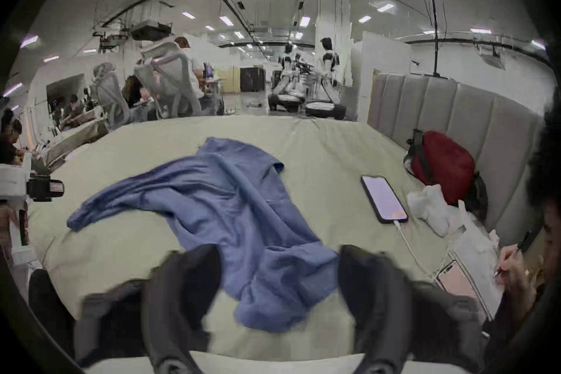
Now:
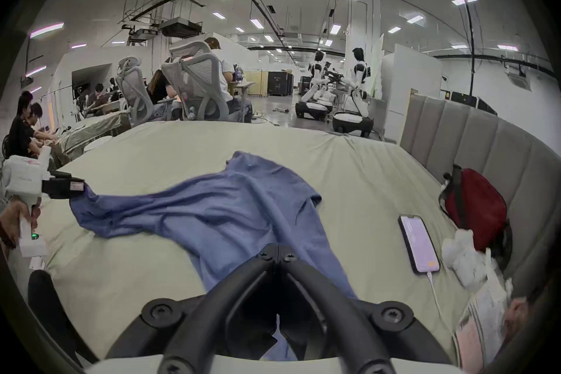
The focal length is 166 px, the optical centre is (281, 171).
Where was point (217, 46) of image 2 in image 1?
[186, 45]
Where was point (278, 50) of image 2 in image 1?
[249, 46]
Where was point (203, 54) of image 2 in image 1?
[173, 53]
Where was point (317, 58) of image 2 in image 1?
[287, 50]
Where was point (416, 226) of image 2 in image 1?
[379, 184]
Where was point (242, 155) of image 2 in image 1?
[212, 139]
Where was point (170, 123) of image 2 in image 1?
[146, 123]
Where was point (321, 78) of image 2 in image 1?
[291, 70]
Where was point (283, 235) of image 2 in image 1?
[249, 195]
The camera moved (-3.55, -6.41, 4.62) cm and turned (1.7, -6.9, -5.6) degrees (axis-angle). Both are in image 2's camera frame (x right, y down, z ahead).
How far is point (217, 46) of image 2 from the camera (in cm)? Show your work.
Same point in image 1: (186, 45)
Lens distortion: too large to triangulate
Depth ≈ 119.1 cm
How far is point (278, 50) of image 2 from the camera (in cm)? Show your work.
Same point in image 1: (249, 46)
Lens distortion: too large to triangulate
Depth ≈ 612.7 cm
